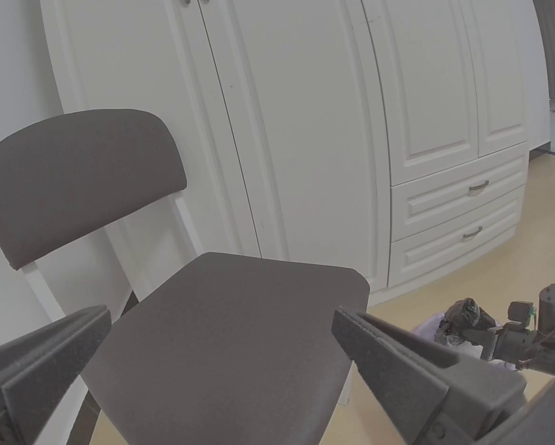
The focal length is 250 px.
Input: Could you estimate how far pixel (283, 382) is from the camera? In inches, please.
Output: approx. 10.4 in
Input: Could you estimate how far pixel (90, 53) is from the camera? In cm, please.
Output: approx. 37.7 cm
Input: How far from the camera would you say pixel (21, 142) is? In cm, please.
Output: approx. 22.4 cm
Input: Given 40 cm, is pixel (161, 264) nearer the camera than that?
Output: no
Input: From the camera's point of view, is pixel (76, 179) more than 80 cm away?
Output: no
